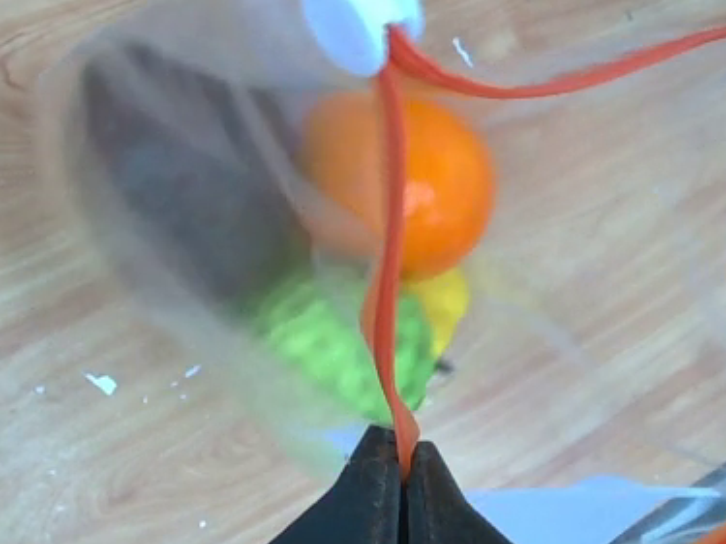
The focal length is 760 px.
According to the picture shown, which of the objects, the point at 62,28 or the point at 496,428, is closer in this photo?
the point at 62,28

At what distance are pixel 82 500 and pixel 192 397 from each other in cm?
7.2

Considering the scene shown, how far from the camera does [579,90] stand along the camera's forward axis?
0.437 metres

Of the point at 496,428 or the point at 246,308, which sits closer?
the point at 246,308

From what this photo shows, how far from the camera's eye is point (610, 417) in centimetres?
44.4

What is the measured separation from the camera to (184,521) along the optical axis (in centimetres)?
37.8

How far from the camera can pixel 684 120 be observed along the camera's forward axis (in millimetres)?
458

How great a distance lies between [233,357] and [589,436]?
0.709ft

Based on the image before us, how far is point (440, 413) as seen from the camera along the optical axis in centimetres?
41.4

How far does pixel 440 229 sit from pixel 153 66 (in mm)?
184

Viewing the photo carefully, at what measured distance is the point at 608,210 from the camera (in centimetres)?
44.4

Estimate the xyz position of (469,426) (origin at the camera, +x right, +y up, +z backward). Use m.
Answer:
(0.060, -0.088, -0.419)

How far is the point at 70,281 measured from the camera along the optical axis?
1.201ft

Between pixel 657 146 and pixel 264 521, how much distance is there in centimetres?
31.4

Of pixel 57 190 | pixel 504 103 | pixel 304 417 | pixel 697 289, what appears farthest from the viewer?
pixel 697 289

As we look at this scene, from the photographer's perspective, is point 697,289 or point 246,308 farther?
point 697,289

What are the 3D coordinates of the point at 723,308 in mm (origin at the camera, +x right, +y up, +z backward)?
(229, -23, -466)

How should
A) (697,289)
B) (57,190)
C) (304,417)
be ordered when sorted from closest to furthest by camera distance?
(57,190) → (304,417) → (697,289)

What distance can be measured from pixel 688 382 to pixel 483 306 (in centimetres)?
15.0

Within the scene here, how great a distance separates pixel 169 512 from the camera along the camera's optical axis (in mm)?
376

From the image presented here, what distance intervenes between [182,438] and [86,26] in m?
0.200

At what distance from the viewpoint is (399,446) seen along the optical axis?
132 millimetres

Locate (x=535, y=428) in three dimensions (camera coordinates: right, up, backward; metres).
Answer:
(0.101, -0.092, -0.431)
